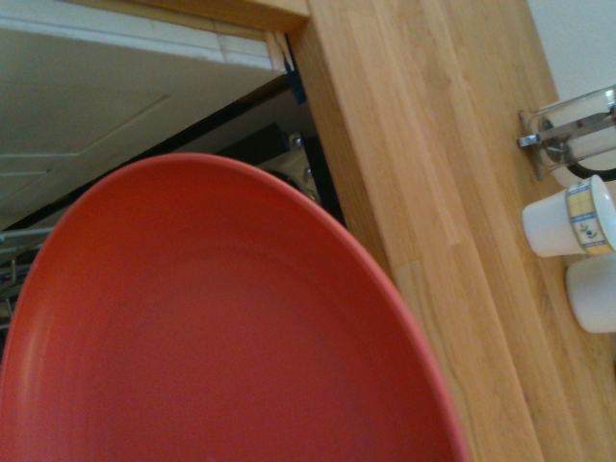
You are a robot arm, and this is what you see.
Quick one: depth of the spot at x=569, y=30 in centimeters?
90.2 cm.
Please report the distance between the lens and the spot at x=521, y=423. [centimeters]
Maybe 50.9 cm.
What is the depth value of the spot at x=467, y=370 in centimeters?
The spot at x=467, y=370 sits about 46.2 cm away.
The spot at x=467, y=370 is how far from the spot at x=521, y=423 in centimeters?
roughly 9.5 cm
